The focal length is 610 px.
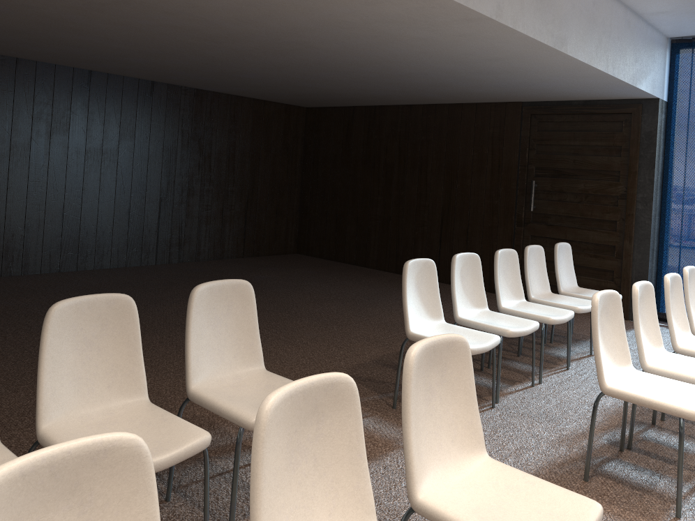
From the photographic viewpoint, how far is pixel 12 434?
3249mm

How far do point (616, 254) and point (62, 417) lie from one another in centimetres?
621

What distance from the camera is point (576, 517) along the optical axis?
6.38ft

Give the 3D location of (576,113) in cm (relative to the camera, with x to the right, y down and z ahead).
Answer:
(271, -173, 707)

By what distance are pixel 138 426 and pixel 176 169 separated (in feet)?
21.2

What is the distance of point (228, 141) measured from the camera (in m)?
8.92

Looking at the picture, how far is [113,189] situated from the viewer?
25.3 ft

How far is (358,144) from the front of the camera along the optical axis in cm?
930

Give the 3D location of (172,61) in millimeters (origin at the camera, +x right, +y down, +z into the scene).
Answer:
(-1831, -2064, 6156)

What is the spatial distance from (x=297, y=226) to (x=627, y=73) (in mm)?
5925

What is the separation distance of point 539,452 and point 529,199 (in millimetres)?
4633

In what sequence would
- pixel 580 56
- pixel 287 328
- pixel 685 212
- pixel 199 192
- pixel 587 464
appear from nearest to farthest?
pixel 587 464, pixel 580 56, pixel 287 328, pixel 685 212, pixel 199 192

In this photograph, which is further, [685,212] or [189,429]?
[685,212]

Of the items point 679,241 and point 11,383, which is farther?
point 679,241

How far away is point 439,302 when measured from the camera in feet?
13.8

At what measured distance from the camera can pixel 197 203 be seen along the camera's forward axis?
8694 mm

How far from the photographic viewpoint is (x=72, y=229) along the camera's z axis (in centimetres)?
744

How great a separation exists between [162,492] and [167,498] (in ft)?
0.29

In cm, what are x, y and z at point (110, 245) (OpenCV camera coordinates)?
(-302, -20, 784)

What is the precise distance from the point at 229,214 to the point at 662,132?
231 inches

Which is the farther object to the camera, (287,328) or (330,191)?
(330,191)

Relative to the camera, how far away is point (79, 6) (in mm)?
4039

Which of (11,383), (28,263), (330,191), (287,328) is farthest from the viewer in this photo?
(330,191)
